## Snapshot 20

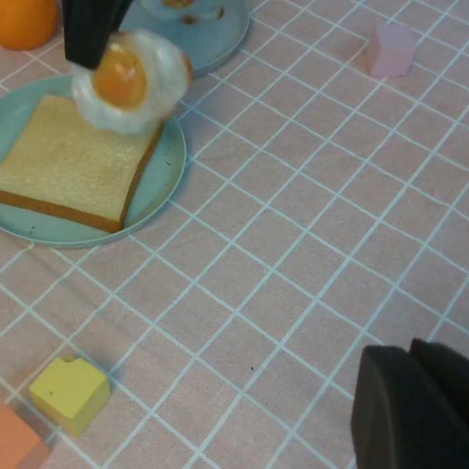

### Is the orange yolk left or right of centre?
left

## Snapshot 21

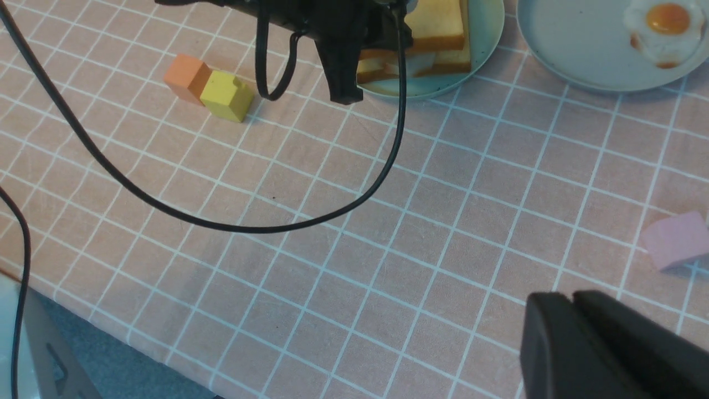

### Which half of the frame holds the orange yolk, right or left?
right

